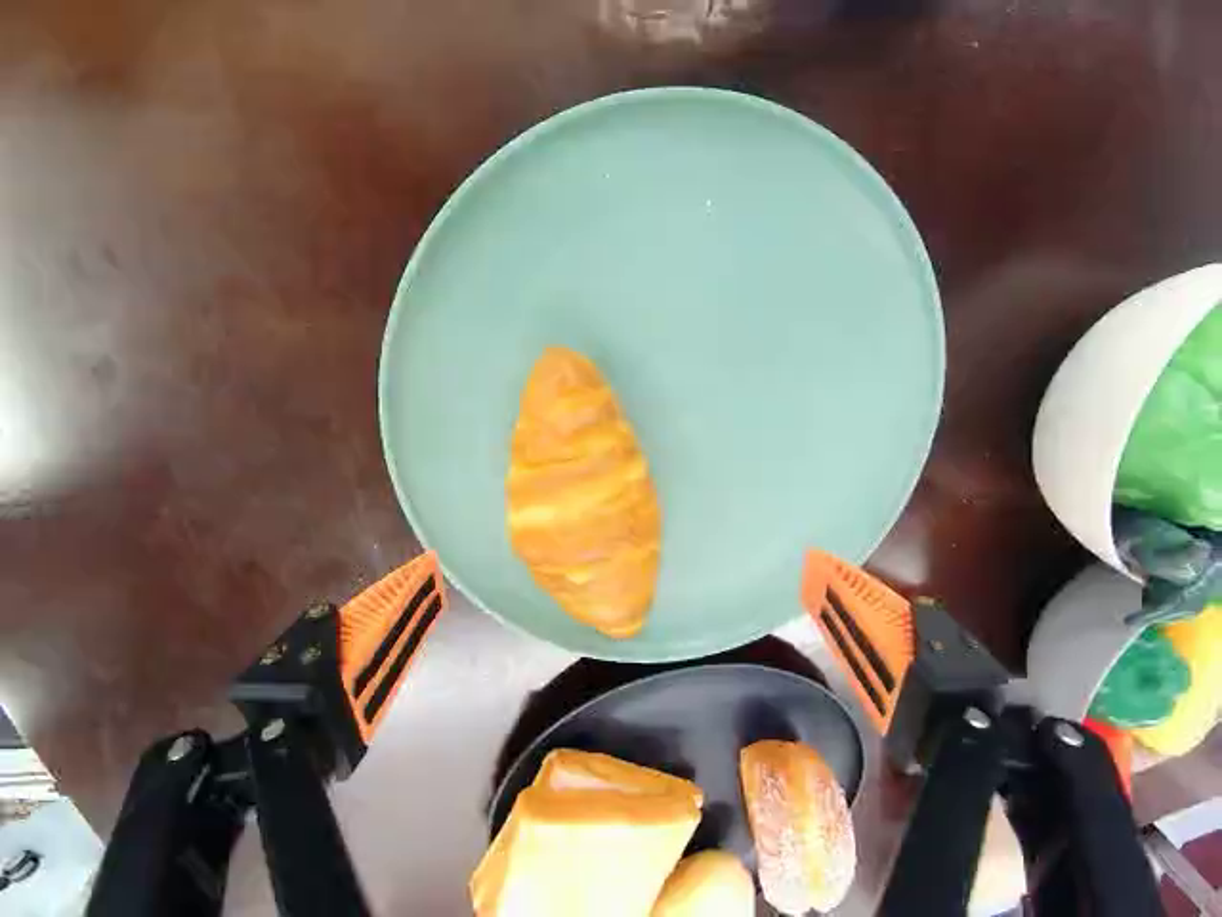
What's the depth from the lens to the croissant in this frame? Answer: 7.3 inches
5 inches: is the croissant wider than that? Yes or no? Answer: no
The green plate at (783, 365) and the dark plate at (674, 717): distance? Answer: 8.7 inches
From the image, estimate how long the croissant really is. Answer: 4.8 inches
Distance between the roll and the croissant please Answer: 9.5 inches
